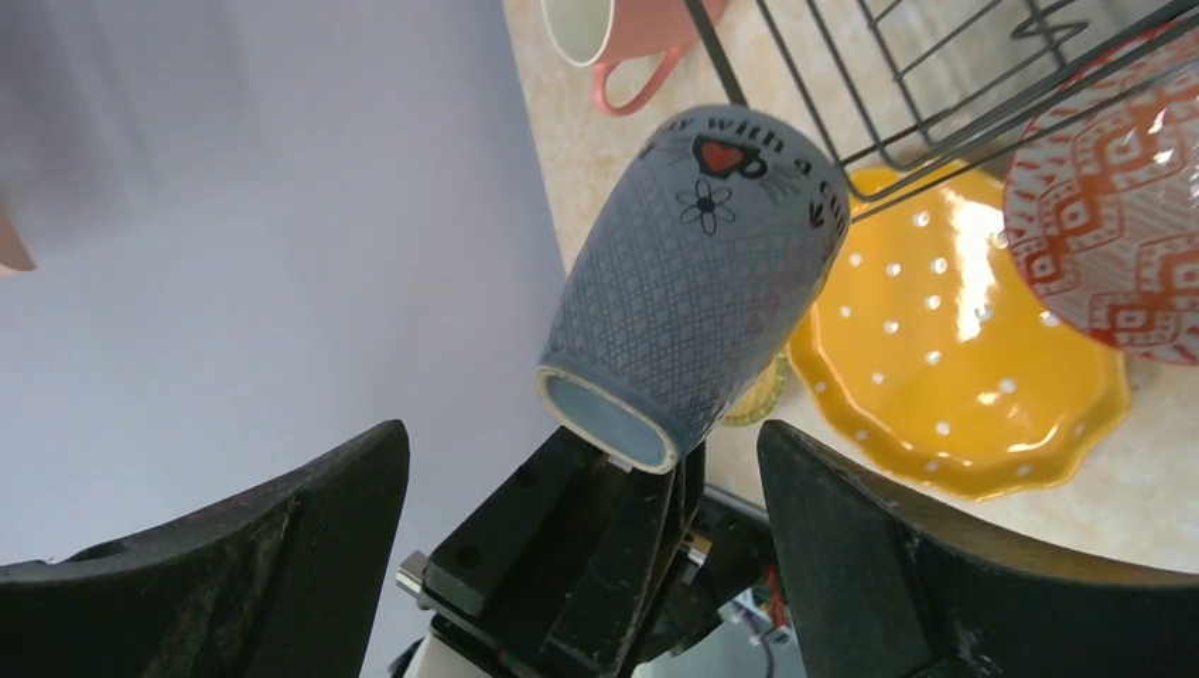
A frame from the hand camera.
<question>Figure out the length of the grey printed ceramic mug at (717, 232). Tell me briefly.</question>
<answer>9.9 cm.</answer>
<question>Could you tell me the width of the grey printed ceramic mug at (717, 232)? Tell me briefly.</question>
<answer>I'd put it at 5.8 cm.</answer>
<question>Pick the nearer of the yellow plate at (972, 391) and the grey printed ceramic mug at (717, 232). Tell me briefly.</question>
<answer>Closer: the grey printed ceramic mug</answer>
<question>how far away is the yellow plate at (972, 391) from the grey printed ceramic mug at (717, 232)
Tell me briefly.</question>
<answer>I'd say 26.6 cm.</answer>
